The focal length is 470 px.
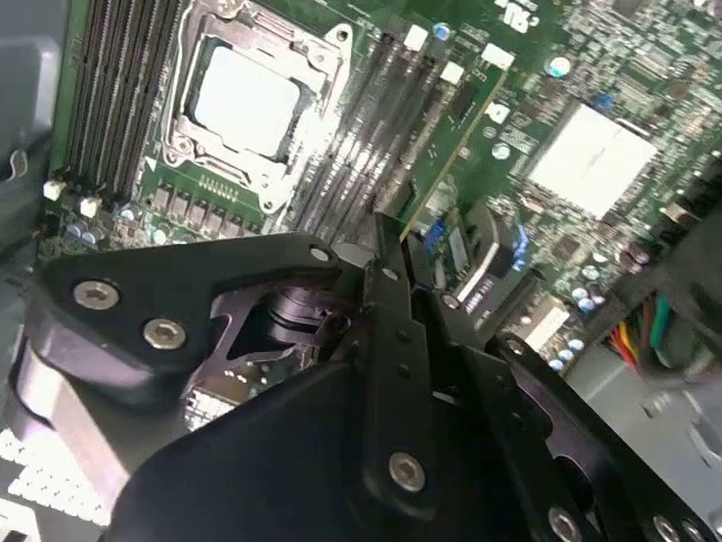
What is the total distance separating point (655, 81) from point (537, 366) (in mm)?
169

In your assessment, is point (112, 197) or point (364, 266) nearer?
point (364, 266)

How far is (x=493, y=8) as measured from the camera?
0.655 feet

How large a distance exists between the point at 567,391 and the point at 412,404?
54 millimetres

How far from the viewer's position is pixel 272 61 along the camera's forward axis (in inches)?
8.36

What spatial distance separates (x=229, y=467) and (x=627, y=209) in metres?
0.244

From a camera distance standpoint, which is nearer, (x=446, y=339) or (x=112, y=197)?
(x=446, y=339)

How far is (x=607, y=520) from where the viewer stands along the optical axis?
8.5 centimetres

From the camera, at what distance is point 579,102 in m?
0.210

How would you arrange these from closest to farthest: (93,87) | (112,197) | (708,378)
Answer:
(708,378), (93,87), (112,197)

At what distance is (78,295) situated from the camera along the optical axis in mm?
69

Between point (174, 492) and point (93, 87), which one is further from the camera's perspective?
point (93, 87)

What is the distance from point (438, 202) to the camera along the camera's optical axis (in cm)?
24.7

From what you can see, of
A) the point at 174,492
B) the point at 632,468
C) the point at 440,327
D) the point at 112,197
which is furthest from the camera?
the point at 112,197

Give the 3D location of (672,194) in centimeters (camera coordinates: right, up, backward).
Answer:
(15.8, 3.9, -23.4)

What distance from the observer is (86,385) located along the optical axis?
6.7 centimetres

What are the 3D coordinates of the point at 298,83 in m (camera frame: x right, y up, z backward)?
(-0.029, 0.088, -0.217)

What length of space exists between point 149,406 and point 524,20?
212 millimetres

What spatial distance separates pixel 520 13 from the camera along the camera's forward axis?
200 millimetres

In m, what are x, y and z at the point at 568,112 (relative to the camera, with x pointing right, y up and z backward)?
(0.097, 0.074, -0.215)

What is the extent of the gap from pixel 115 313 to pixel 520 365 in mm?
89

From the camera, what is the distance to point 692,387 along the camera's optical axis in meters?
0.211

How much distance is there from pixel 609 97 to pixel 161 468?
23.4cm
